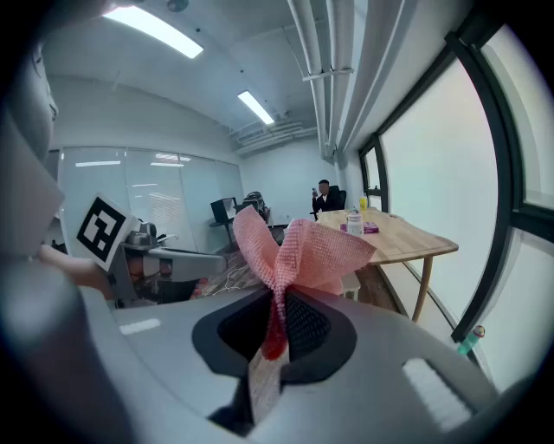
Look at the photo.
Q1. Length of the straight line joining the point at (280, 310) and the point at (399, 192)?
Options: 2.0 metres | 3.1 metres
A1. 2.0 metres

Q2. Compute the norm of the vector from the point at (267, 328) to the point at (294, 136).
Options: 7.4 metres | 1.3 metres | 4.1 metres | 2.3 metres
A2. 4.1 metres

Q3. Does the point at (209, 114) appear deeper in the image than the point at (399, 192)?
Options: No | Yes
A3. Yes

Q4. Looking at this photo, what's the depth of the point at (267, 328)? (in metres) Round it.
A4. 0.1 metres.

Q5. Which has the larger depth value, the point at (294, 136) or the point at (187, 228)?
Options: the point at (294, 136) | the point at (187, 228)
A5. the point at (294, 136)

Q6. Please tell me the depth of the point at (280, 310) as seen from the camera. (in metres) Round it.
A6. 0.1 metres.

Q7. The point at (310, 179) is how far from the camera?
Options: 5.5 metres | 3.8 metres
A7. 3.8 metres

